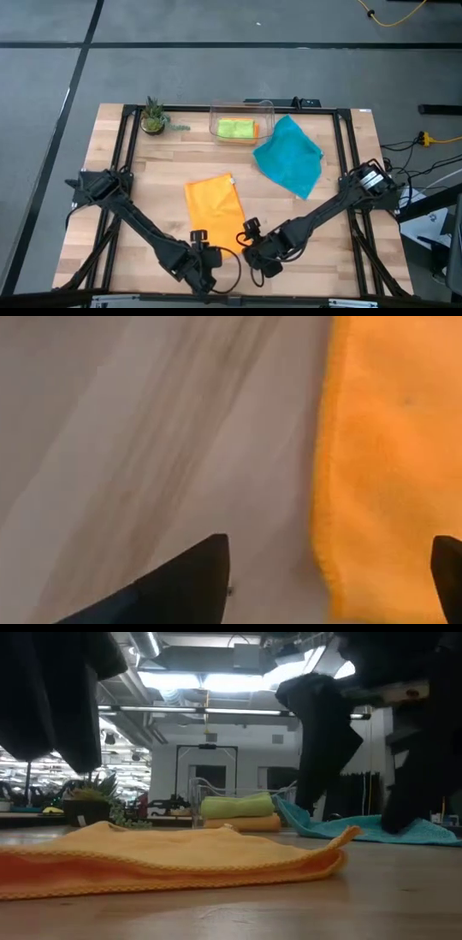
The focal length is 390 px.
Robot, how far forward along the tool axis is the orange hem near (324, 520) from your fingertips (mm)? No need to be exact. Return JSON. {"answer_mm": 33}
